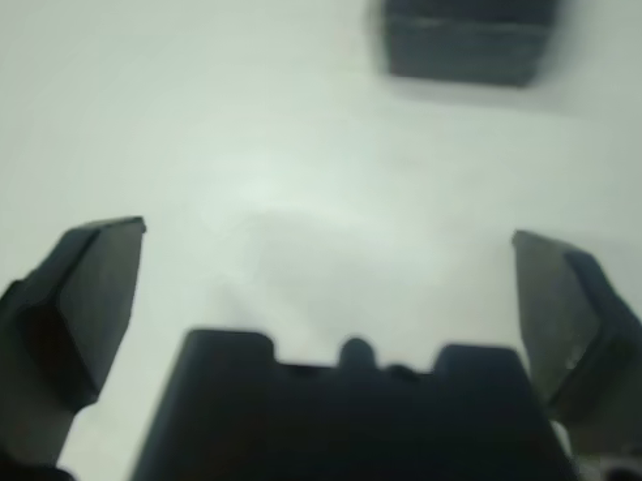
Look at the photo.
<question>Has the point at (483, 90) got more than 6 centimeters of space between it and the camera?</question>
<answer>Yes</answer>
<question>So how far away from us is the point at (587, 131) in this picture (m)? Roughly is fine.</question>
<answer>0.12 meters</answer>
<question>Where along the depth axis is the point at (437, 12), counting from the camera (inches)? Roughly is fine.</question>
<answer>5 inches</answer>
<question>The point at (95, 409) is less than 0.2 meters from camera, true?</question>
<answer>Yes</answer>
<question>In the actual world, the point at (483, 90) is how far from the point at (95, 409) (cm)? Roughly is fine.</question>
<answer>18 centimeters</answer>
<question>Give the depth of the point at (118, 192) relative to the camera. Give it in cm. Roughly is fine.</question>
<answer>17 centimeters</answer>
